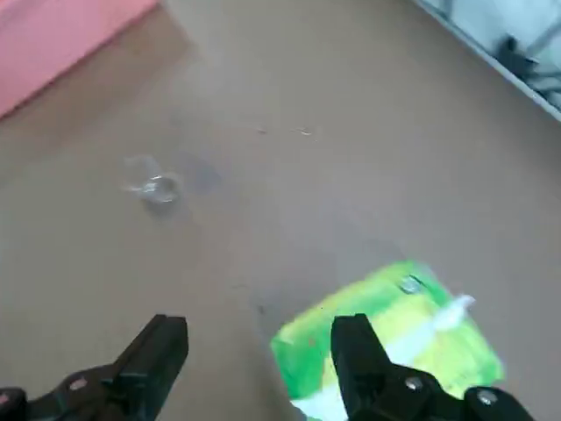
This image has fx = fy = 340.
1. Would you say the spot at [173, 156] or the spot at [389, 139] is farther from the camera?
the spot at [173, 156]
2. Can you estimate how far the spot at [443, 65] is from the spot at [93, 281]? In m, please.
0.433 m
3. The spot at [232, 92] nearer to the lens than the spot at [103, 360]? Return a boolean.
false
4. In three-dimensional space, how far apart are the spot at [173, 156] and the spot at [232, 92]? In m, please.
0.101 m
